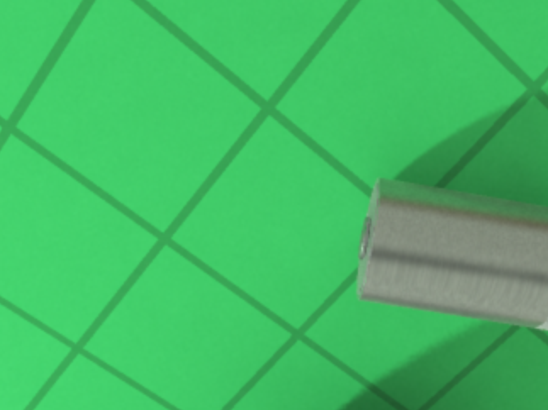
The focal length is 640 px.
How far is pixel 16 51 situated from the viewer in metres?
0.180

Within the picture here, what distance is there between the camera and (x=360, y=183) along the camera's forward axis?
0.180 metres

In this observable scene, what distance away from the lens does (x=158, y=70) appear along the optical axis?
0.581ft

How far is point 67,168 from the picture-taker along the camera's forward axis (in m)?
0.190

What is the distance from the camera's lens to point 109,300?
0.203 metres
